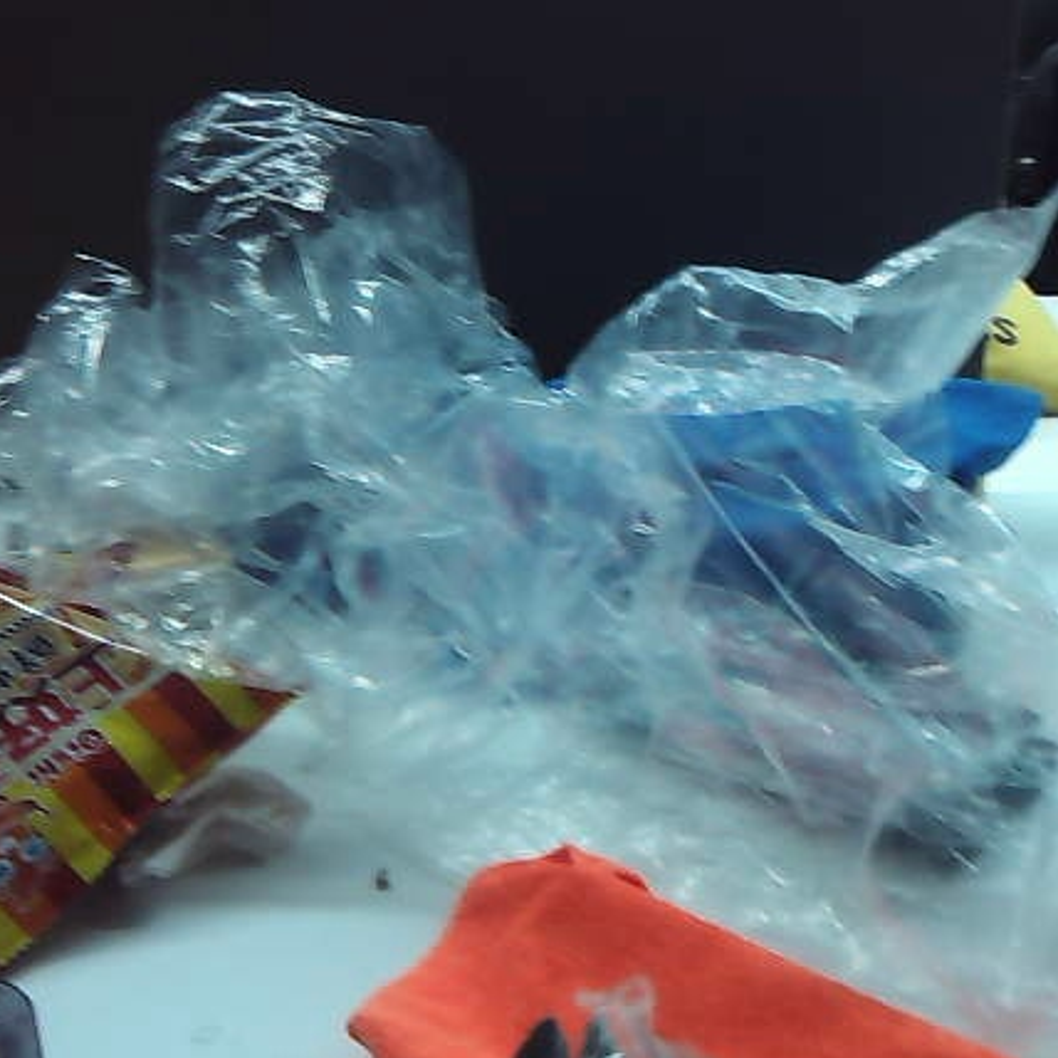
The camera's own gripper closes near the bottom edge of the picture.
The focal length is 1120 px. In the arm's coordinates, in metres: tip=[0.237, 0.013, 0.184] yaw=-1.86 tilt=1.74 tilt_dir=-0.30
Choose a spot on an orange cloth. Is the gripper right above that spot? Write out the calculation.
Orange cloth: pixel (787, 1049)
Going straight down, the gripper lands: below the picture
Gap right in the picture ≈ 0.030 m
Gap up in the picture ≈ 0.158 m
Picture right, in the arm's axes = (cos(yaw), sin(yaw)) = (cos(-1.86), sin(-1.86)) = (-0.285, -0.958)
Picture up, in the arm's axes = (-sin(yaw), cos(yaw)) = (0.958, -0.285)
Move = gap right × picture right + gap up × picture up = 0.030 × (-0.285, -0.958) + 0.158 × (0.958, -0.285) = (0.143, -0.074) m
Goal = tip + move = (0.237, 0.013) + (0.143, -0.074) = (0.380, -0.061) m
Length of the move = √(0.143² + (-0.074)²) = 0.161 m
Lined up (within 0.02 m)? 0.161 ≥ 0.02, so no
